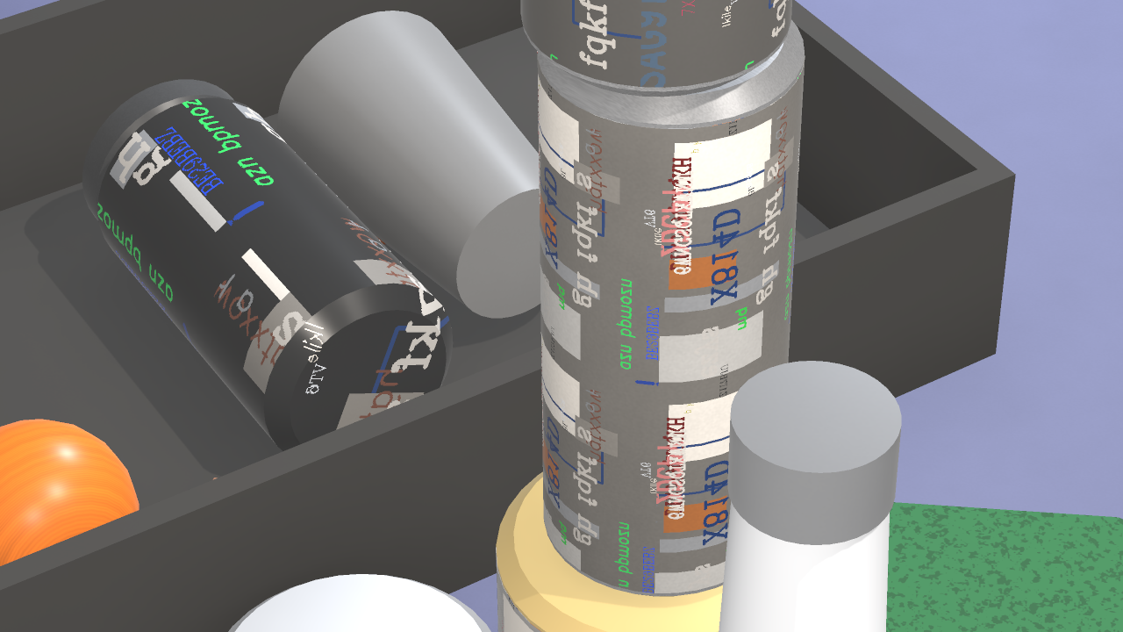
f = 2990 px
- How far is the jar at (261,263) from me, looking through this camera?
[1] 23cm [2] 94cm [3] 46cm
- 2
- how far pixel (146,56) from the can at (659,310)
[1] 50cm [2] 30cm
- 1
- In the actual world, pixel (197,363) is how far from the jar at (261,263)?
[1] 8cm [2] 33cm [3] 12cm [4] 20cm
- 1
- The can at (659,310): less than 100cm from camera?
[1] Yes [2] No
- 1
